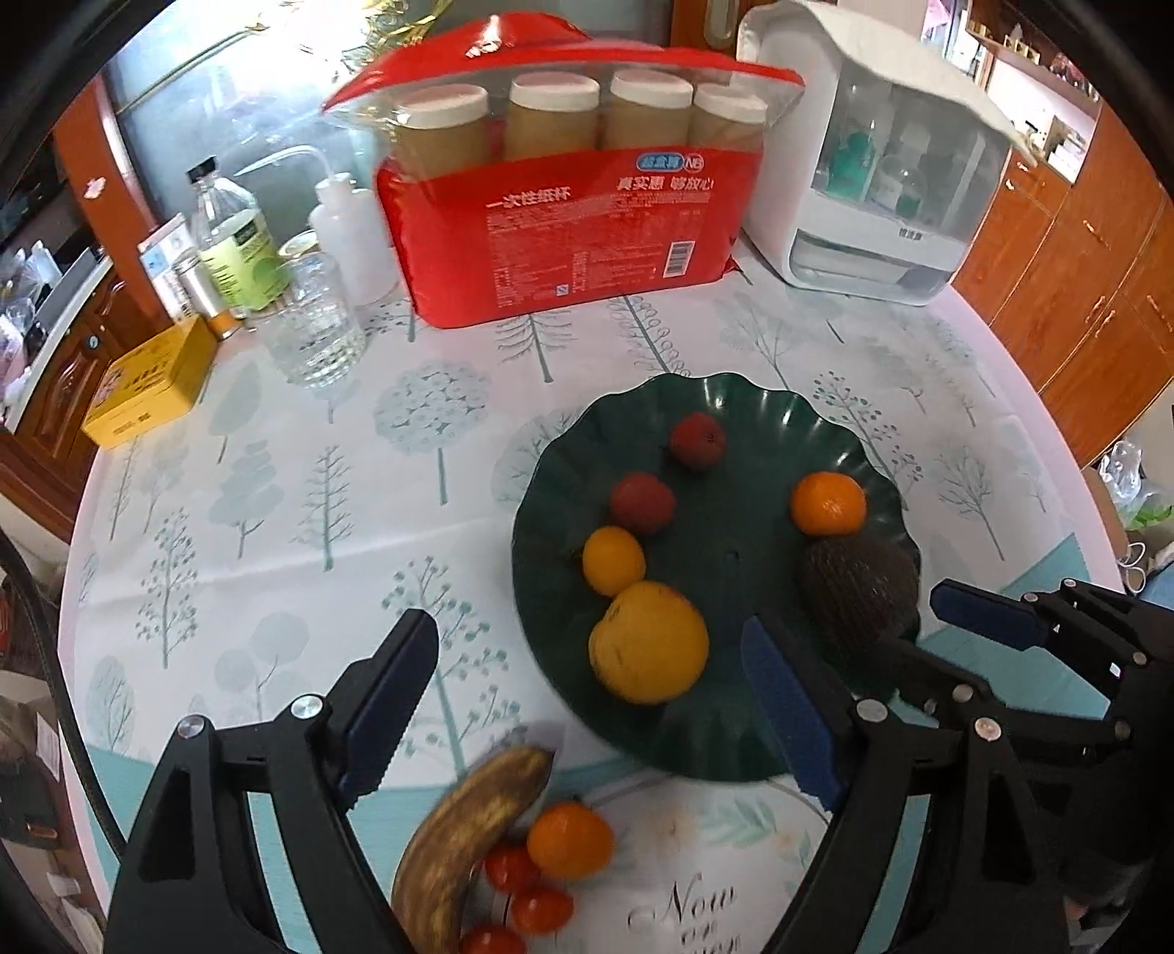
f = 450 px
[INFO] the dark red fruit located at x=698, y=439 breadth: 3 cm
[INFO] the banana camera depth: 16 cm
[INFO] measured depth of the yellow fruit located at x=650, y=643: 18 cm
[INFO] depth of the dark red fruit located at x=698, y=439: 25 cm
